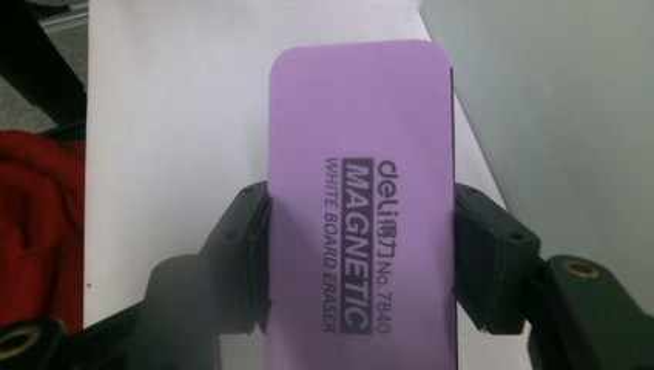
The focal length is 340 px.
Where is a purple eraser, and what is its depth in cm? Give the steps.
Position in the image: (361, 173)
Endpoints: (273, 205), (452, 205)
Span in pixels = 452 - 273 = 179 px
Actual span ≈ 4.2 cm
Distance from the camera = focal length × actual span / span in pixels = 340 × 4.2 / 179 = 8.0 cm
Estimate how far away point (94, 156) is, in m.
0.167
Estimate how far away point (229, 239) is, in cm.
6.8
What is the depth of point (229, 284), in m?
0.069
